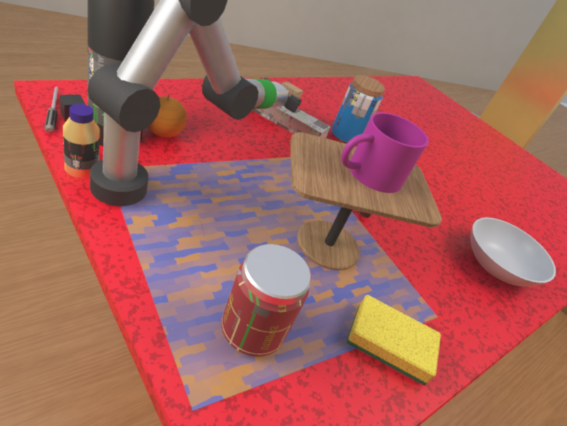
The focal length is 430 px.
What's the range from the camera to the jar located at <265, 299>?
A. 436 mm
B. 218 mm
A
Calculate the distance from the sponge located at <395, 340> to the bowl located at <510, 253>.
A. 398 mm
B. 206 mm
A
How far back from the lens is the sponge located at <395, 340>?
A. 312 mm
B. 547 mm
C. 959 mm
B
Depth of the bowl located at <510, 253> from the viewer?
A. 371 mm
B. 809 mm
C. 548 mm
B
What is the distance between the camera and the spot at <79, 108>?
A. 594 mm
B. 1033 mm
A
camera to the spot at <176, 306> distance pls
A. 522 mm
B. 278 mm
A
